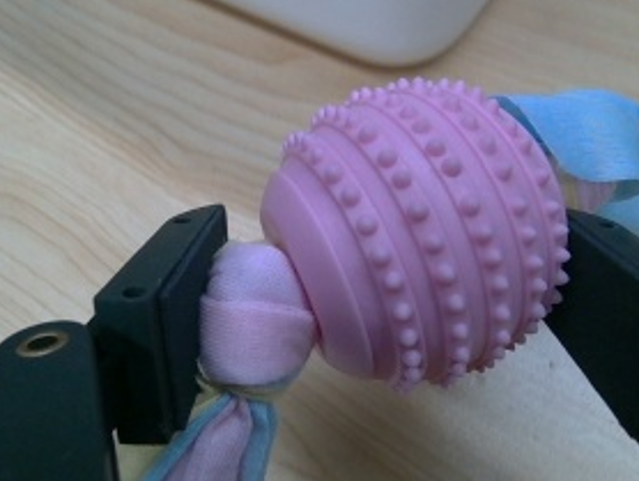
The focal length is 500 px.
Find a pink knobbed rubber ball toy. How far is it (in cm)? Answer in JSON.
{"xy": [417, 217], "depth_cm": 7.0}
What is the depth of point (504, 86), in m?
0.206
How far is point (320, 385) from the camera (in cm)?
15.0
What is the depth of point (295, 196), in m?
0.078
